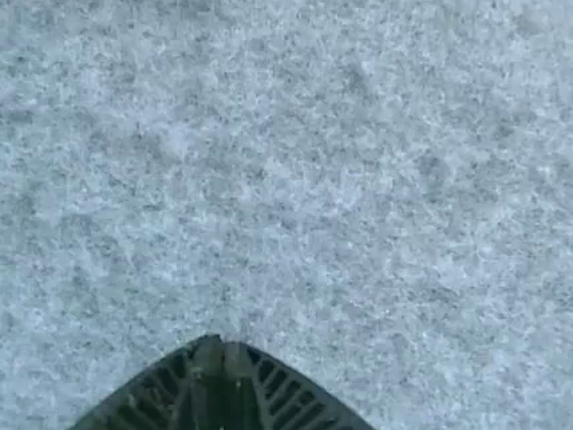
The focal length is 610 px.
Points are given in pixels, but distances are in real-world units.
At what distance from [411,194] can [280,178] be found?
3.2cm

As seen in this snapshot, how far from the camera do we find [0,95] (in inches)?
5.96

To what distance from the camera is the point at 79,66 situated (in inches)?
6.01

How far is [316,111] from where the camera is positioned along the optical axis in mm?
150

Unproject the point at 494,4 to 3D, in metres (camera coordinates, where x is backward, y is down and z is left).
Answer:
(-0.155, -0.053, -0.052)

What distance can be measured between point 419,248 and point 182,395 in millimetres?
69

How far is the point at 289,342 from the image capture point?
14.1 cm

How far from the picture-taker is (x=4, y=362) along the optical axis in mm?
139

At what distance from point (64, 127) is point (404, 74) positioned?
0.277 feet

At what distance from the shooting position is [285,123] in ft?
0.491

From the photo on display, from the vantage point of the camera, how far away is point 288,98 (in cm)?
15.1

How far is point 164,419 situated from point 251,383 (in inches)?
0.65

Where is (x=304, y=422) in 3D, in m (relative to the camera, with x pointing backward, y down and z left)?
(-0.095, 0.033, -0.003)

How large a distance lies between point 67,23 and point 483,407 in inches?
5.38

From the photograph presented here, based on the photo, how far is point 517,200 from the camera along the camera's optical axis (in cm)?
14.7

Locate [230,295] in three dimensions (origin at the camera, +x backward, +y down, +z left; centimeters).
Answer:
(-14.2, 1.9, 1.3)

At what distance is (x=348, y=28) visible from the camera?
0.154 metres

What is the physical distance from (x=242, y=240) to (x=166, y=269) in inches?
0.76
